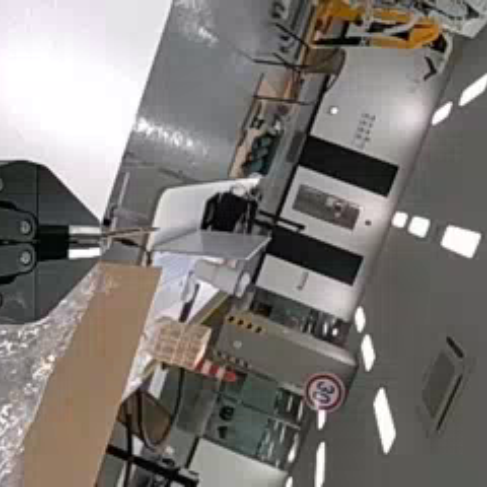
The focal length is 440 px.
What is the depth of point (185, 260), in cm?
137.8
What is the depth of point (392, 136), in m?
10.573
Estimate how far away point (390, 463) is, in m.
4.756
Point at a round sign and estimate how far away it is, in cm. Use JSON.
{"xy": [325, 386], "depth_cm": 495.7}
